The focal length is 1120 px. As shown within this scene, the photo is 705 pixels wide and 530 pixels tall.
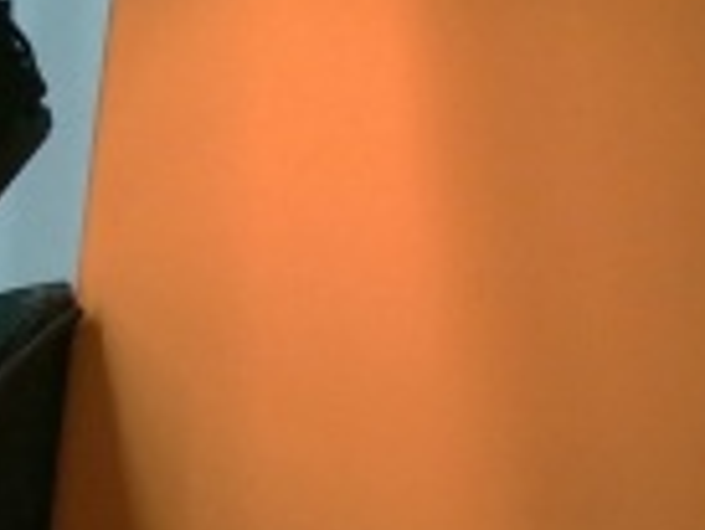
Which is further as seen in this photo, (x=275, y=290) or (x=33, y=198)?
(x=33, y=198)

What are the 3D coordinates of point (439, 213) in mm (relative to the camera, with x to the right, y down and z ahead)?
(7, -4, 87)

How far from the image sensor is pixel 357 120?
89 mm

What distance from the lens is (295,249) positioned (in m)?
0.087

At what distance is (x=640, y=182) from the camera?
3.40 inches

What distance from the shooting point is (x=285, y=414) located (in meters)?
0.083

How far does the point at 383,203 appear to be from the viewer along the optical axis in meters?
0.087

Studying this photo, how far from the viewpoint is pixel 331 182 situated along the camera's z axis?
0.288ft

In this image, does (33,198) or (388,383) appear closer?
(388,383)

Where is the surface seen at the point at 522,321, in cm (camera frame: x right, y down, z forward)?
(1.3, 0.4, 8.4)

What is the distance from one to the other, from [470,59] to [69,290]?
0.120ft

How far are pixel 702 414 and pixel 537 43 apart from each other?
3.2cm

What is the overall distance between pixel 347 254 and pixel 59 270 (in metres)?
0.090

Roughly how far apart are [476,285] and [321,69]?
0.022 metres

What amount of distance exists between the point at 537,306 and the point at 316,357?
0.017 metres

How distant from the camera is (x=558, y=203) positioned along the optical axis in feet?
0.283

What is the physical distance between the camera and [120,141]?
9.0cm

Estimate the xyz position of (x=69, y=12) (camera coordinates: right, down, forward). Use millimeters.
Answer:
(-45, -40, 180)

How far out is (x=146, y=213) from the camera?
8.8 cm

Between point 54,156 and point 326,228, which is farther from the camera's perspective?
point 54,156
